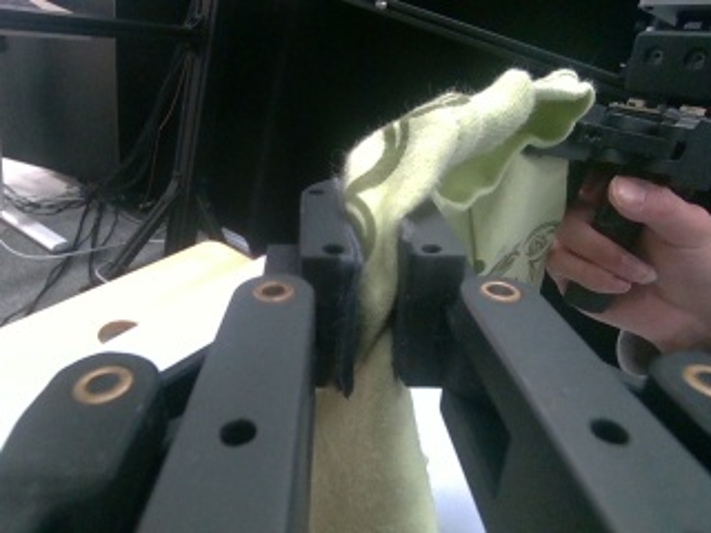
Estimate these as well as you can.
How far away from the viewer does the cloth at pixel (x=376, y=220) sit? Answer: Approx. 0.10 m.
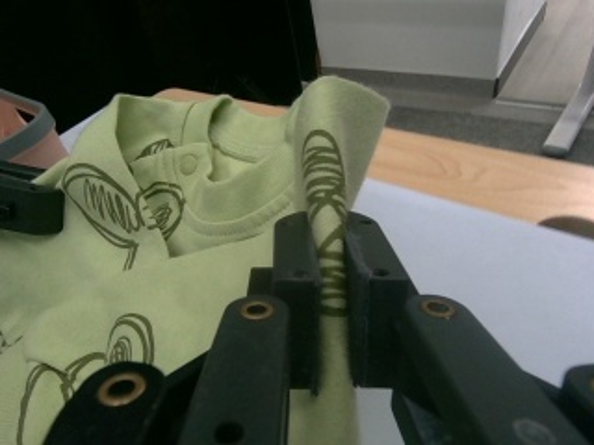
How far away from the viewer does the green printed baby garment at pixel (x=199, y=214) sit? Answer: Approx. 0.16 m.
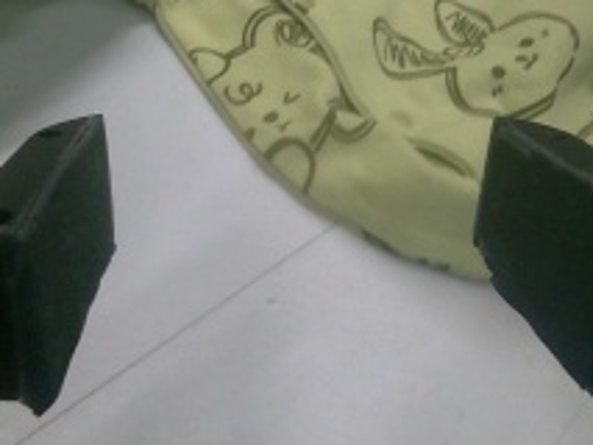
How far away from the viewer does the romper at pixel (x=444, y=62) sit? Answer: Approx. 0.26 m.
